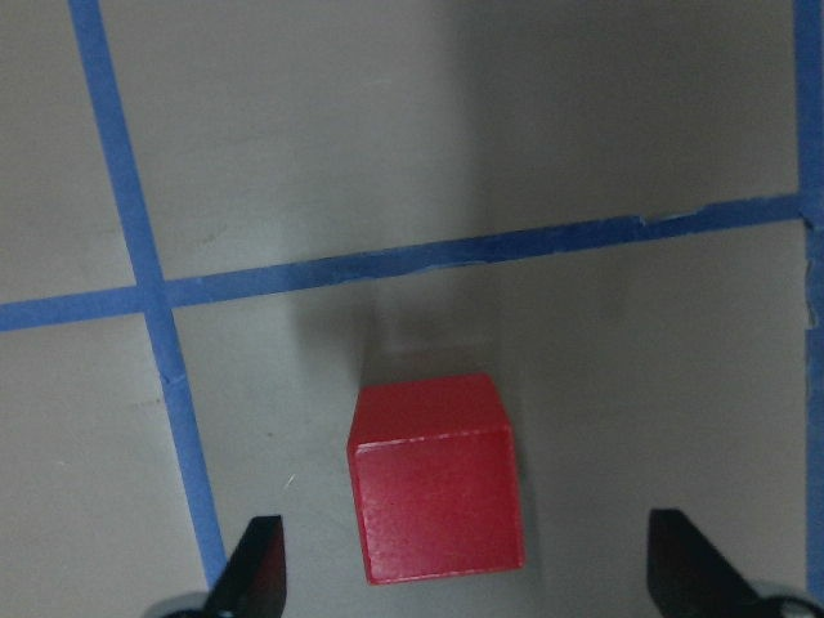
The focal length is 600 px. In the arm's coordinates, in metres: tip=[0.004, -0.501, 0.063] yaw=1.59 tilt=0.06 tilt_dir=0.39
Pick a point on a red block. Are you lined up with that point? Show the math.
Red block: at (438, 483)
Where the gripper would land: (456, 492)
Offset right in the picture: about -0.005 m
Offset up in the picture: about 0.003 m
Picture right, in the arm's axes = (cos(yaw), sin(yaw)) = (cos(1.59), sin(1.59)) = (-0.019, 1.000)
Picture up, in the arm's axes = (-sin(yaw), cos(yaw)) = (-1.000, -0.019)
Move = offset right * picture right + offset up * picture up = -0.005 * (-0.019, 1.000) + 0.003 * (-1.000, -0.019) = (-0.003, -0.005) m
Goal = tip + move = (0.004, -0.501) + (-0.003, -0.005) = (0.001, -0.506) m
Distance to move = sqrt((-0.003)^2 + (-0.005)^2) = 0.006 m
Lined up (within 0.02 m)? 0.006 < 0.02, so yes
